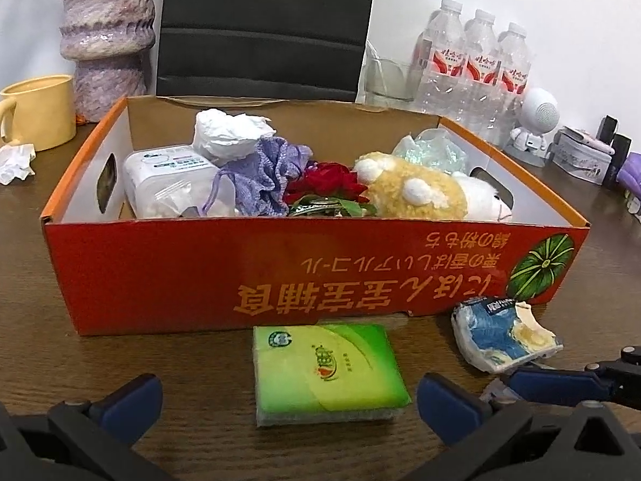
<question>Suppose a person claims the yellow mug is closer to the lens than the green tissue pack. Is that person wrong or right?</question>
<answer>Wrong</answer>
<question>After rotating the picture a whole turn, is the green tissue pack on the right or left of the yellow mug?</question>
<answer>Right</answer>
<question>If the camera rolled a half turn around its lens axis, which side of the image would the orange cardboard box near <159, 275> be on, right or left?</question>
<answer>Right</answer>
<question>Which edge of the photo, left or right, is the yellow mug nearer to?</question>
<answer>Left</answer>
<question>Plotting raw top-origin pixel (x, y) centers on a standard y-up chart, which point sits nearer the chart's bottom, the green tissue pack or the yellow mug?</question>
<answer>The yellow mug</answer>
